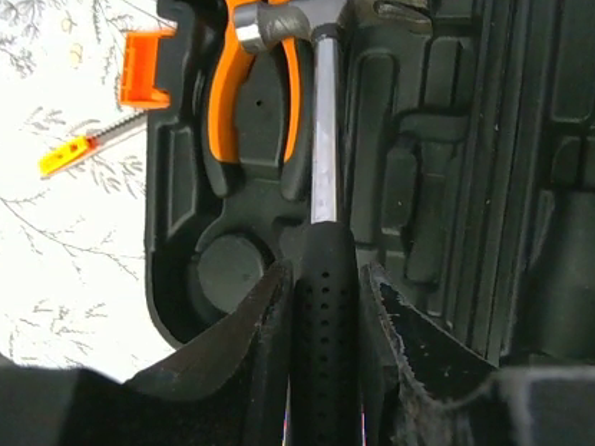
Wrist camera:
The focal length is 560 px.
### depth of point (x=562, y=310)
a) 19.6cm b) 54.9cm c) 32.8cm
a

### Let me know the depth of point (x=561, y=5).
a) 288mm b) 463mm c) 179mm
c

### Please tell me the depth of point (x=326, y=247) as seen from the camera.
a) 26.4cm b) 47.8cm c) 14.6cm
c

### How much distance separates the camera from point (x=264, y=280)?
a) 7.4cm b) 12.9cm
b

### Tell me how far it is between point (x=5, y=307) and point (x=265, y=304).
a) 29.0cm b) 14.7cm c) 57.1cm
a

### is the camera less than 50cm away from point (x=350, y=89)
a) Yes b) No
a

